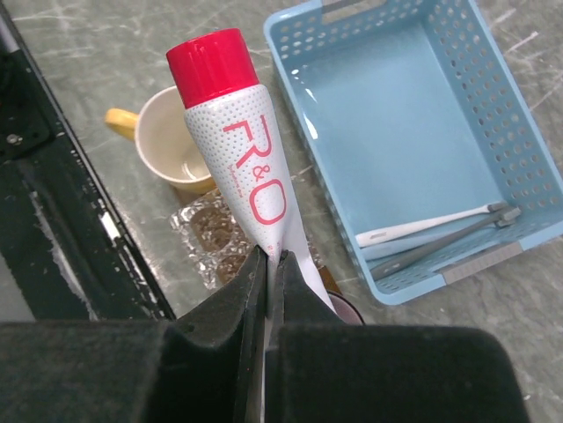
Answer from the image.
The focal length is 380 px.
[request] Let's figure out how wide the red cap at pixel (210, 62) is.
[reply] 2.6cm, roughly.
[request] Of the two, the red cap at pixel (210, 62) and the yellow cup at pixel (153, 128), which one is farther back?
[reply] The yellow cup lies farther out.
